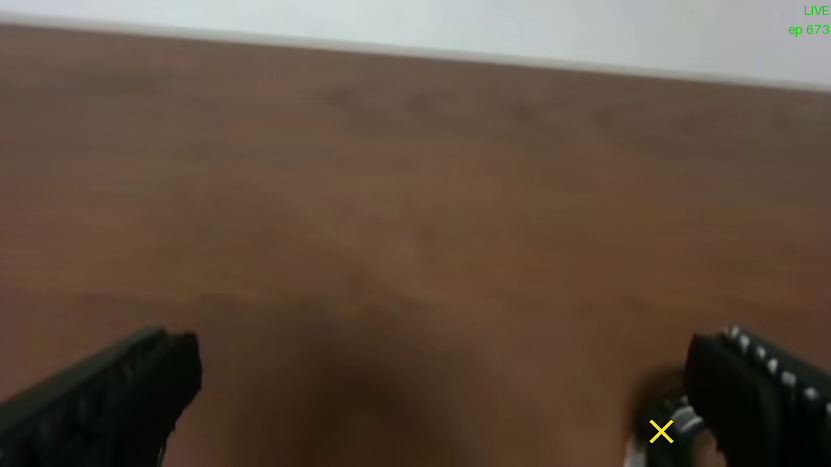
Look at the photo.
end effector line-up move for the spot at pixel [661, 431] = 0.132 metres to the right, 0.218 metres down
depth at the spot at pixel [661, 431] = 0.329 metres
